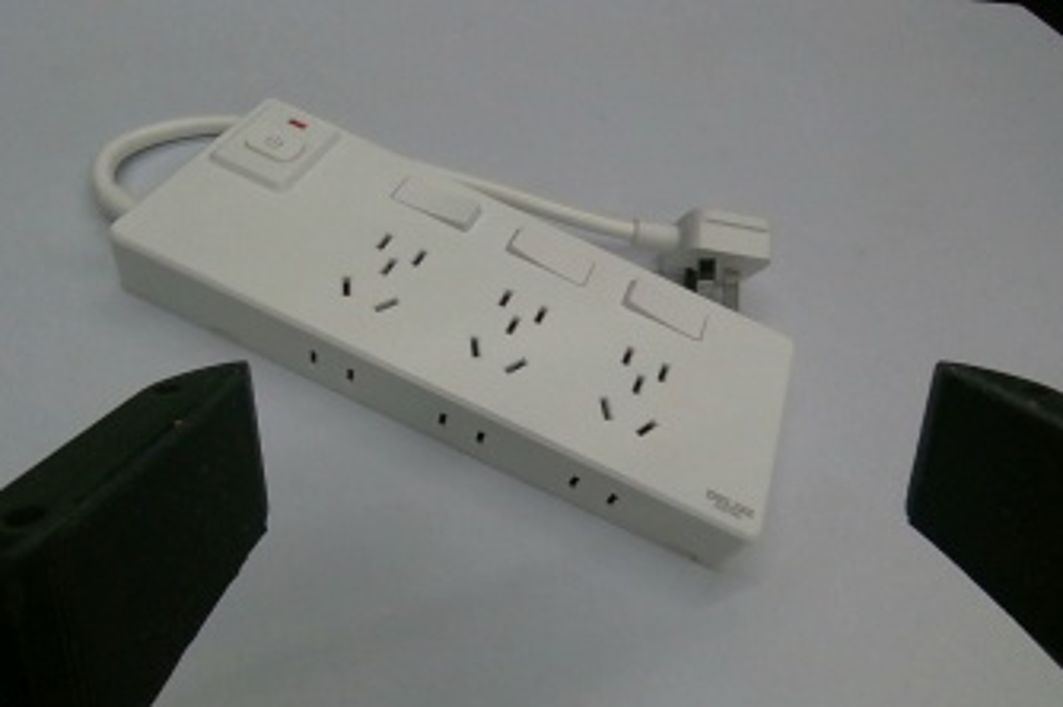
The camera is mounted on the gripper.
depth of the plug near (720, 253)
(in mm)
259 mm
Tell me the actual length of the power strip near (313, 243). (in mm)
211 mm
Tell me how far into the scene the switch near (421, 195) sits, measured from the camera. (in mm)
241 mm
